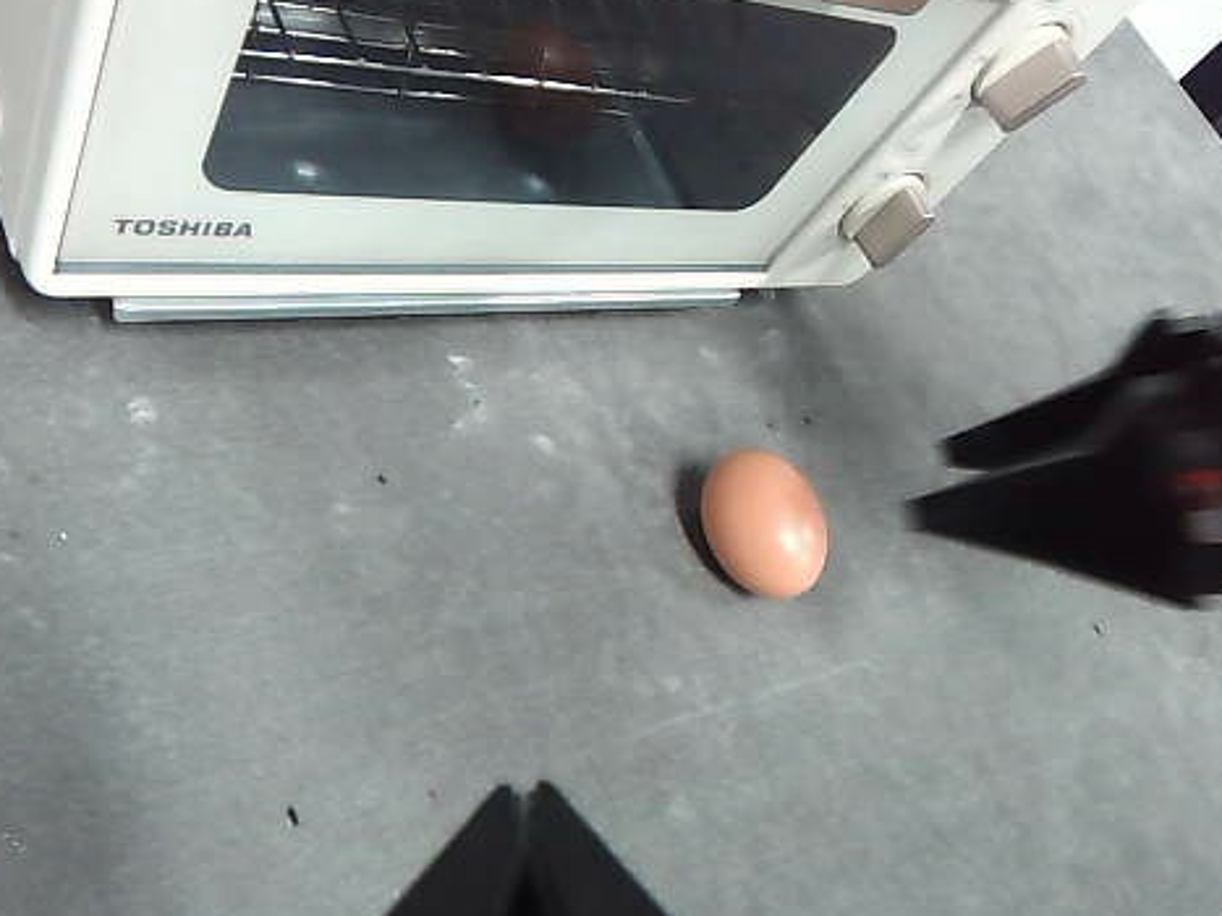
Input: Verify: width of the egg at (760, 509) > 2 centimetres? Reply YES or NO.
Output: YES
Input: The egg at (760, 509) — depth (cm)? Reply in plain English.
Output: That's 44.6 centimetres.
